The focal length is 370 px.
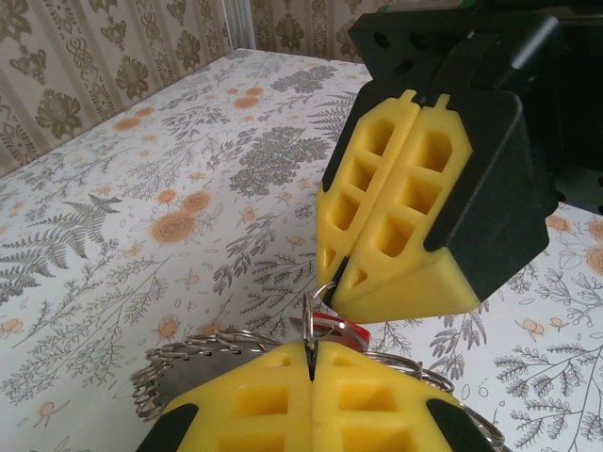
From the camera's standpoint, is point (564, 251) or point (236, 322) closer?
point (236, 322)

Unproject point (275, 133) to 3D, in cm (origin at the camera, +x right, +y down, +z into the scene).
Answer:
(-4.0, -12.7, 49.8)

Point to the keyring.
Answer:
(319, 298)

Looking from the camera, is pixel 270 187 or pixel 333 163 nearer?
pixel 333 163

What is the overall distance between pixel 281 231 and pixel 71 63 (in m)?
0.437

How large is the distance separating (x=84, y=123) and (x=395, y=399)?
2.142 feet

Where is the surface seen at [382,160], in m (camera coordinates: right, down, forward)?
(0.022, -0.018, 0.102)

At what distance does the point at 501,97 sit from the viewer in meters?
0.081

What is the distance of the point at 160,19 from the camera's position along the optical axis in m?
0.638

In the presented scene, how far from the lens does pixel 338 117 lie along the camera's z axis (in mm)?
521

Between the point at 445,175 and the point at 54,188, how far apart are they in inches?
19.07

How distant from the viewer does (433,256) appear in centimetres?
8.5

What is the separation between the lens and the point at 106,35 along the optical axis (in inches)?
22.26

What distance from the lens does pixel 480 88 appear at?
8.6cm

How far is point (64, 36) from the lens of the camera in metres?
0.514

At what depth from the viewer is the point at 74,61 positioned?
53.5 centimetres

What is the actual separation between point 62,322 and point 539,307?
37.9 cm

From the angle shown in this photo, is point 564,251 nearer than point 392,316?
No
